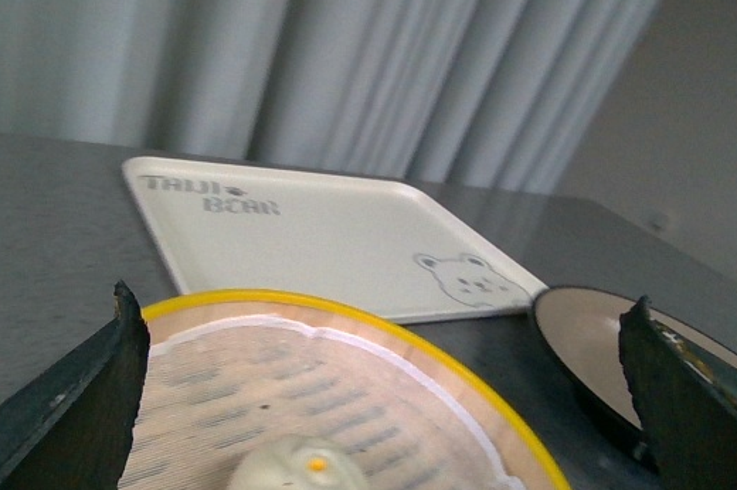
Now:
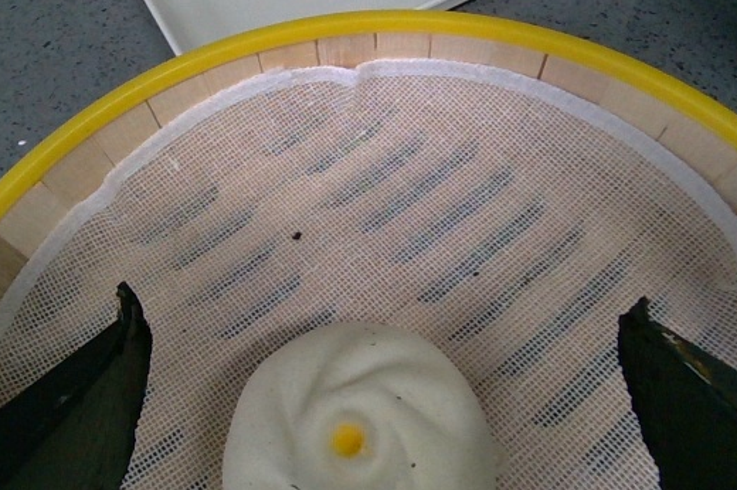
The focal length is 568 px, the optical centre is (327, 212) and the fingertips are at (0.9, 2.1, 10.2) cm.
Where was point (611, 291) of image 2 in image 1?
[433, 477]
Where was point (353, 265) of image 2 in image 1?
[296, 429]
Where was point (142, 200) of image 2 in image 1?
[178, 360]
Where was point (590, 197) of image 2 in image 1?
[424, 429]
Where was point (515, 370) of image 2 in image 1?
out of view
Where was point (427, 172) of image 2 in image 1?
[340, 395]
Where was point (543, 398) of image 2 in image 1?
out of view
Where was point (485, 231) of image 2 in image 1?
[369, 432]
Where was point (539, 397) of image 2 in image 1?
out of view
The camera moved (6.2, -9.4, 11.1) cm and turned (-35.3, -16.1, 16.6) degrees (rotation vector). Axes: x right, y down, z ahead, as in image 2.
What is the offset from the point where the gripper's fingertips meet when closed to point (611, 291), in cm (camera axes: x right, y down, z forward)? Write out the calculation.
Same point in image 1: (433, 477)
Lens distortion: small
Corrected for the turn = (433, 477) rotated by (35.3, 16.1, -16.6) degrees = (625, 52)
Shift in y = 52 − 291 = -239 px
Pixels from centre = 52 − 212 = -160 px
Depth = (focal length × move down − pixels from centre × move ahead) / shift = (568 × (-9.4) − (-160) × 11.1) / (-239) = (-5339.2 − (-1776)) / (-239) = -3563.2 / (-239) = 14.9 cm
Right of the camera = (x − centre x) × depth / focal length = (611 − 327) × 14.9 / 568 = 7.5 cm
Down from the camera = (y − centre y) × depth / focal length = (291 − 212) × 14.9 / 568 = 2.1 cm
From the fingertips = (right, down, depth) − fingertips = (7.5, 2.1, 14.9) − (0.9, 2.1, 10.2) = (6.6, 0.0, 4.7) cm
Between the fingers? no
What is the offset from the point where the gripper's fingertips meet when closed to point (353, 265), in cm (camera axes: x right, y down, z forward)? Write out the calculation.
Same point in image 1: (296, 429)
Lens distortion: small
Corrected for the turn = (296, 429) rotated by (35.3, 16.1, -16.6) degrees = (471, 45)
Shift in y = 45 − 265 = -220 px
Pixels from centre = 45 − 212 = -167 px
Depth = (focal length × move down − pixels from centre × move ahead) / shift = (568 × (-9.4) − (-167) × 11.1) / (-220) = (-5339.2 − (-1853.7)) / (-220) = -3485.5 / (-220) = 15.8 cm
Right of the camera = (x − centre x) × depth / focal length = (353 − 327) × 15.8 / 568 = 0.7 cm
Down from the camera = (y − centre y) × depth / focal length = (265 − 212) × 15.8 / 568 = 1.5 cm
From the fingertips = (right, down, depth) − fingertips = (0.7, 1.5, 15.8) − (0.9, 2.1, 10.2) = (-0.2, -0.6, 5.6) cm
Between the fingers? no
